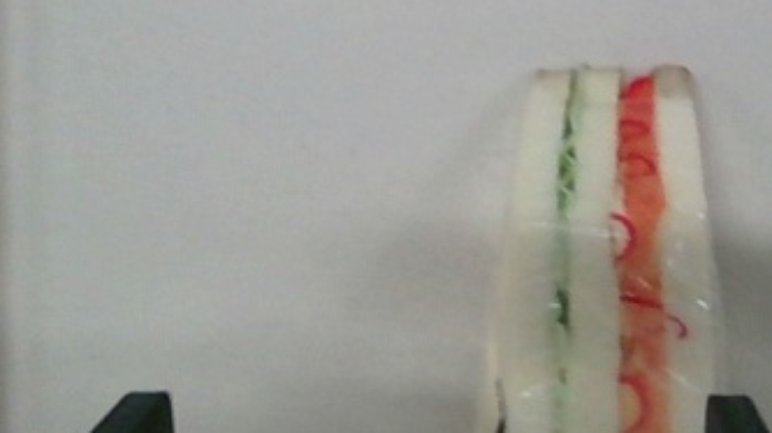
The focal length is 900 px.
(1) aligned with the sandwich at [599, 341] within 1 cm? Write 1 for yes and 0 for no.
Solution: 0
